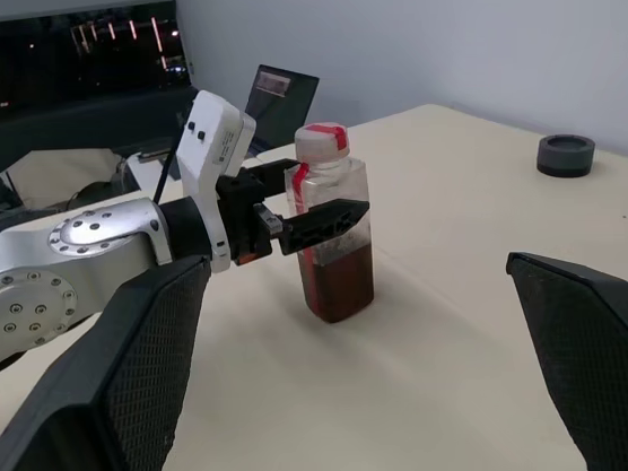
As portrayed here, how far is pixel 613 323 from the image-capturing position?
0.223 feet

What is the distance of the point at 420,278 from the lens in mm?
418

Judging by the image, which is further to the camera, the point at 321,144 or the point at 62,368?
the point at 321,144

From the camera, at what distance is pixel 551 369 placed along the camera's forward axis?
0.085 meters

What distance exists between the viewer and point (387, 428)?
0.295 m

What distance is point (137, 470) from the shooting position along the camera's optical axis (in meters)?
0.065

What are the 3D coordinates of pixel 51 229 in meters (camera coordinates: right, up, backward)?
(-0.161, 0.003, -0.274)

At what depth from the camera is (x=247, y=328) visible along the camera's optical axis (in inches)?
15.37

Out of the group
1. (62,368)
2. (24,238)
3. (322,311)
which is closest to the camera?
(62,368)

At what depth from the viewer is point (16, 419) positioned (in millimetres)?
58

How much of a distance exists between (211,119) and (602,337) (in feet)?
0.792

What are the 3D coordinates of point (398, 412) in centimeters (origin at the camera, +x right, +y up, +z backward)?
(5.7, -11.9, -30.3)

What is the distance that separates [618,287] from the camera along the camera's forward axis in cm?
7.4

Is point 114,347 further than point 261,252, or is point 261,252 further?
point 261,252

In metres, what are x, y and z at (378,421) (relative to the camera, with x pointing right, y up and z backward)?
(0.043, -0.124, -0.300)

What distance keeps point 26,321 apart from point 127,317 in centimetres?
22.3

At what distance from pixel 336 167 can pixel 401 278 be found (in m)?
0.147

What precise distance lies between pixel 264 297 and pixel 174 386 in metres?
0.348

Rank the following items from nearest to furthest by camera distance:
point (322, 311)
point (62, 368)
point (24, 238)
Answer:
point (62, 368), point (24, 238), point (322, 311)

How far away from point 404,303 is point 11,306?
0.936 ft

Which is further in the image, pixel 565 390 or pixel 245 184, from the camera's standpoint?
pixel 245 184

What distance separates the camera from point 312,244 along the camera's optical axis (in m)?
0.326

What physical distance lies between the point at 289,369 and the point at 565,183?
407mm
